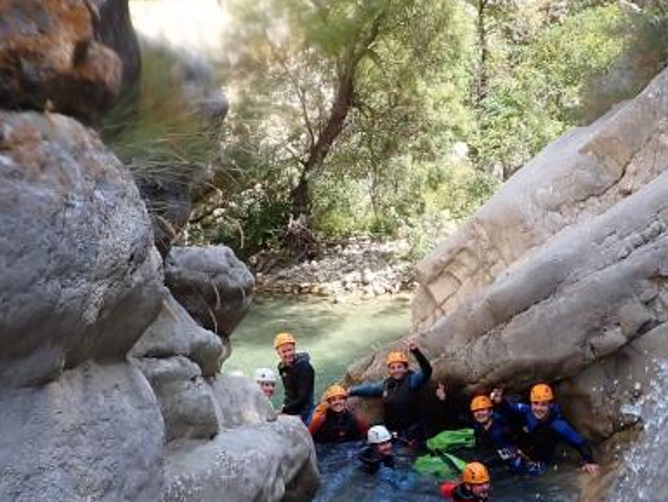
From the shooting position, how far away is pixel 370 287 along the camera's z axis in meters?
20.7

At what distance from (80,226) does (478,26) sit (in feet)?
75.3

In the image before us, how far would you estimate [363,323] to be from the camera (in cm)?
1753

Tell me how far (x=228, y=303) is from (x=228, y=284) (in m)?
0.19

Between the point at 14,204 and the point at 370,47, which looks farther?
the point at 370,47

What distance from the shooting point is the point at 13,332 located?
3.86 m

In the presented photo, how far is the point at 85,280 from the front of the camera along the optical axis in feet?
13.6

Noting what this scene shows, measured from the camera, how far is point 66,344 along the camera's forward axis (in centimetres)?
421

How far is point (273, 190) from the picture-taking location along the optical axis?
2253 centimetres

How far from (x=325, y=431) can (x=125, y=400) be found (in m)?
5.87

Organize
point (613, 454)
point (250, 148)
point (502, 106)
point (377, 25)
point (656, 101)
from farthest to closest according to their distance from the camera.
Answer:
point (502, 106)
point (377, 25)
point (250, 148)
point (656, 101)
point (613, 454)

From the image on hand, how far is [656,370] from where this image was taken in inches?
307

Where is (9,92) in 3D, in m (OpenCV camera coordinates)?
(-1.44, -0.71, 4.07)

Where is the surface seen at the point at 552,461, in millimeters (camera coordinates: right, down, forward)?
(2259, 2174, 8730)

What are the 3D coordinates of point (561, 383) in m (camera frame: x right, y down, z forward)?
(2.32, 1.35, 8.65)

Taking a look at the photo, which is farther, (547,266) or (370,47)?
(370,47)

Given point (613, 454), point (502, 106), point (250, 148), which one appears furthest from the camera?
point (502, 106)

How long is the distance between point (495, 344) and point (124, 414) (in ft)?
17.3

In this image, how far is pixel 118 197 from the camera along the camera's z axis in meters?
4.42

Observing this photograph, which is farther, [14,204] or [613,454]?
[613,454]

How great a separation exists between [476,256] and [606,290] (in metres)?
3.70

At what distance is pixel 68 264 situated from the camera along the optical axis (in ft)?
13.2

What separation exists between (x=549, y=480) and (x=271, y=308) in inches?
460
